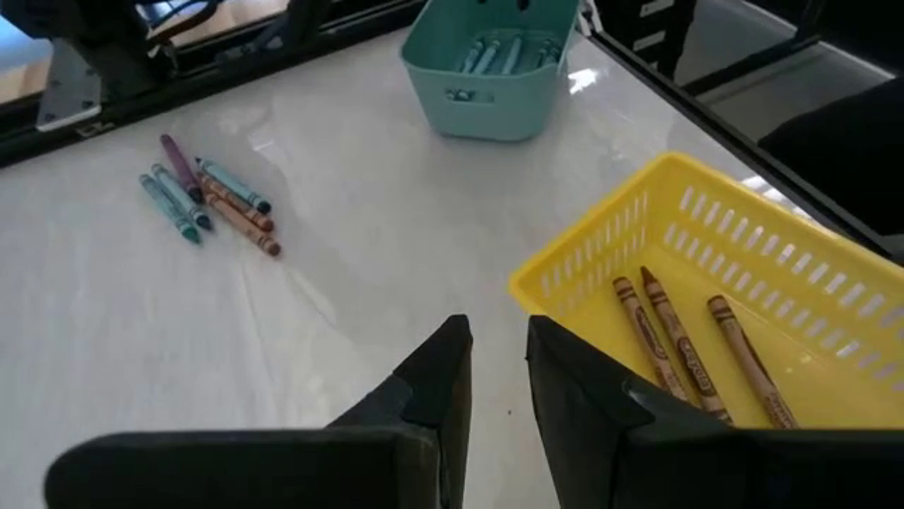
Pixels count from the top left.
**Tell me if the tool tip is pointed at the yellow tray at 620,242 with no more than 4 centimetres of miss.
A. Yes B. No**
B

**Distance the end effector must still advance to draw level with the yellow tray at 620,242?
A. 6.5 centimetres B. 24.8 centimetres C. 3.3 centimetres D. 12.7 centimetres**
D

